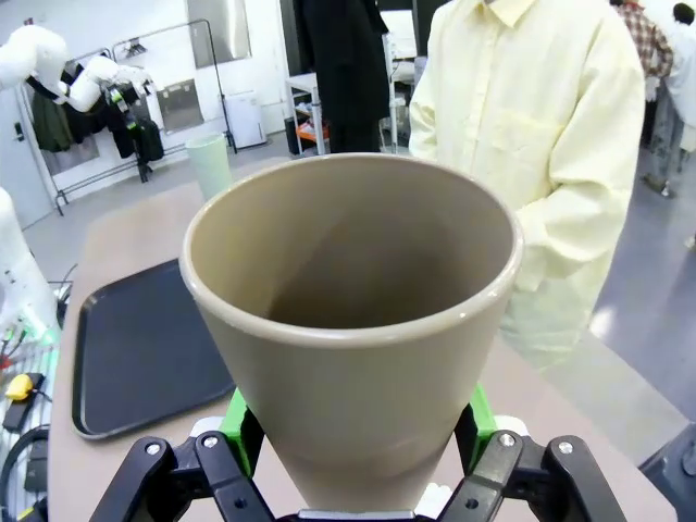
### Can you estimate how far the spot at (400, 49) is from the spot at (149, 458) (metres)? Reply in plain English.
The 3D distance between the spot at (149, 458) and the spot at (400, 49) comes to 3.461 m.

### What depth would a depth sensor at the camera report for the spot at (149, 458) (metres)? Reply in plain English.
The distance between the lens and the spot at (149, 458) is 0.084 m.

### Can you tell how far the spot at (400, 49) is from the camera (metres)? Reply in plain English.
From where the picture was taken, the spot at (400, 49) is about 2.929 m away.

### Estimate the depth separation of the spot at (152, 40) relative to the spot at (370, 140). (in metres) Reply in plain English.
From the camera, the spot at (152, 40) is more distant than the spot at (370, 140) by 0.691 m.

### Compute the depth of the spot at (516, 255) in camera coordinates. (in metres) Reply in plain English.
The range from the camera to the spot at (516, 255) is 0.075 m.

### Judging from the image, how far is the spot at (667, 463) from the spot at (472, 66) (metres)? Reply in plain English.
The spot at (472, 66) lies at a distance from the spot at (667, 463) of about 0.957 m.

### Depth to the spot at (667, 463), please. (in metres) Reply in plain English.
The distance from the camera to the spot at (667, 463) is 0.616 m.

